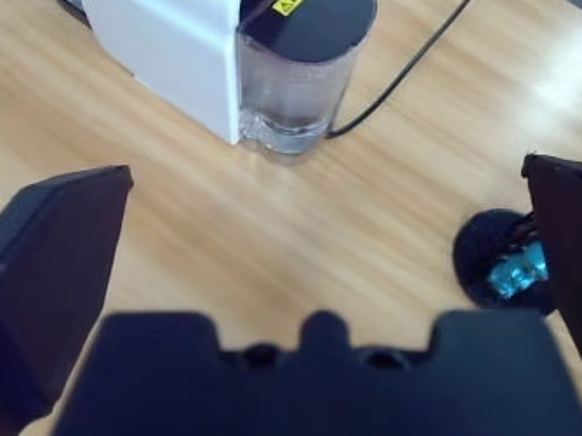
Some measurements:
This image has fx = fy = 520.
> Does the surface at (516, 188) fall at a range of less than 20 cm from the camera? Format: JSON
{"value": false}
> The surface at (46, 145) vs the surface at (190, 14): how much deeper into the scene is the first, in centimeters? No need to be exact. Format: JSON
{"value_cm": 12}
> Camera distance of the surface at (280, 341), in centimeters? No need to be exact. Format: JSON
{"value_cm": 44}
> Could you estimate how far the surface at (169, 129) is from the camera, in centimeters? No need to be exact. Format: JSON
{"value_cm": 51}
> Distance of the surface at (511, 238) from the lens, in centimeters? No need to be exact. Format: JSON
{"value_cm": 46}
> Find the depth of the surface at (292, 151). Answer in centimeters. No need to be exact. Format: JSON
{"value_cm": 48}
